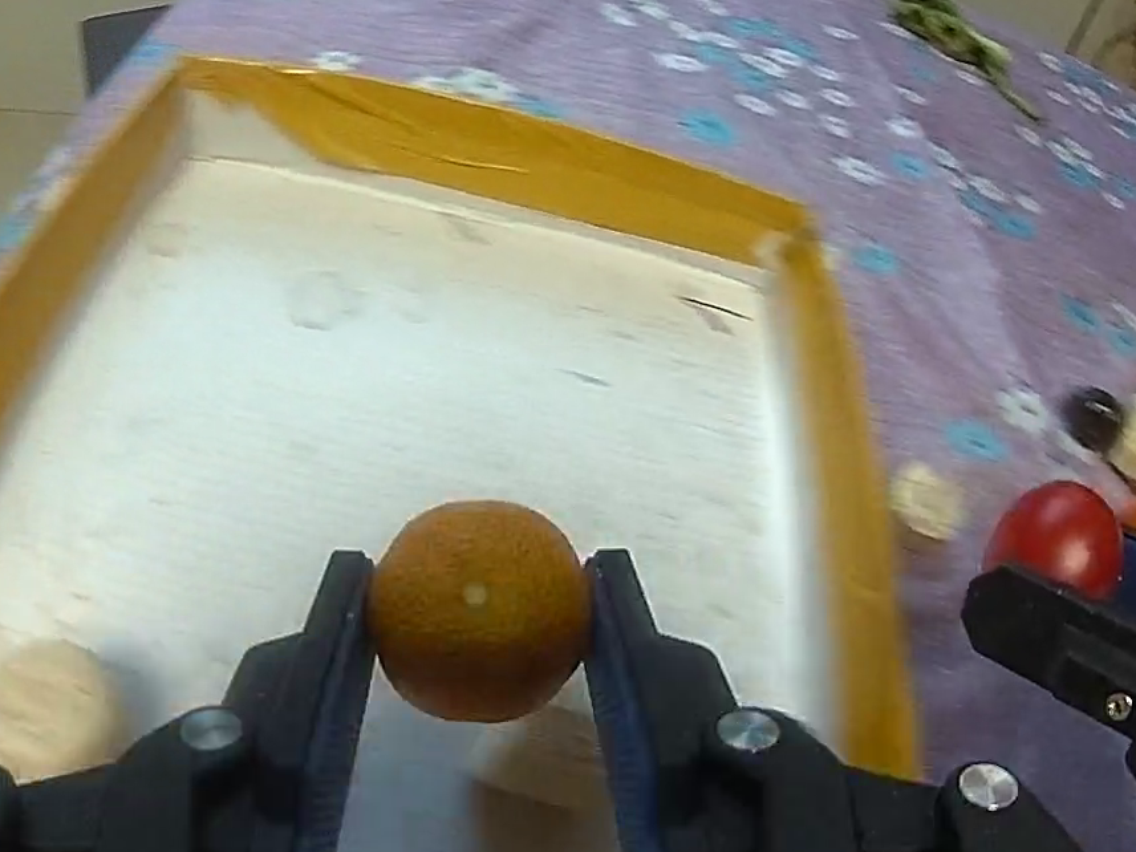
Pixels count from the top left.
Compared to the red tomato @ (1058, 528), is the orange @ (475, 595) more to the left or to the right in this photo?
1: left
2: right
1
So the gripper opens to 6cm. Is the orange @ (475, 595) too wide for it?
1: No
2: Yes
1
